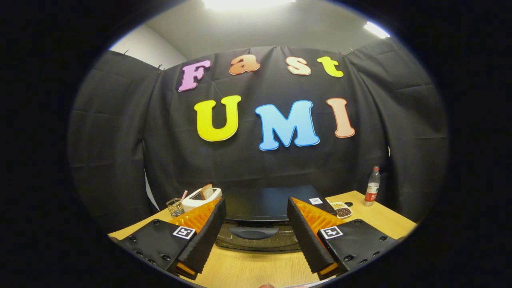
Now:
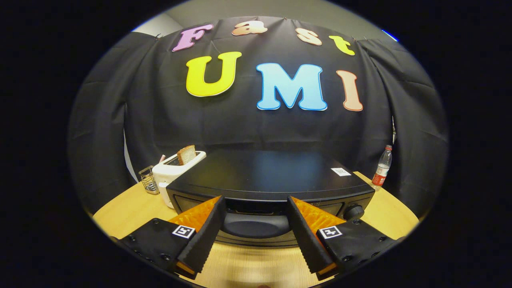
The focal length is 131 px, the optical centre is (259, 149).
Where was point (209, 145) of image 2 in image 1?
[223, 181]
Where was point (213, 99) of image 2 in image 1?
[222, 142]
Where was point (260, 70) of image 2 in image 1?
[258, 113]
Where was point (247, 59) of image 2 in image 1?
[247, 102]
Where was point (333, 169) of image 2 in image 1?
[310, 199]
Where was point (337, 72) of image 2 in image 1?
[327, 101]
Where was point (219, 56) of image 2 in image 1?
[222, 100]
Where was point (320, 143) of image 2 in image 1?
[317, 172]
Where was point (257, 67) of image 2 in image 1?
[256, 110]
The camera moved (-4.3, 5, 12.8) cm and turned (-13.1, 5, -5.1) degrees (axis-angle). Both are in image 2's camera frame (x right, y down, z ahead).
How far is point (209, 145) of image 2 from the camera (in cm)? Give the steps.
In image 1: (223, 181)
Lens distortion: too large to triangulate
Depth by eye ~ 60.5 cm
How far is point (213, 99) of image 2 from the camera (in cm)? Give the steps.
In image 1: (222, 142)
Lens distortion: too large to triangulate
Depth by eye ~ 56.5 cm
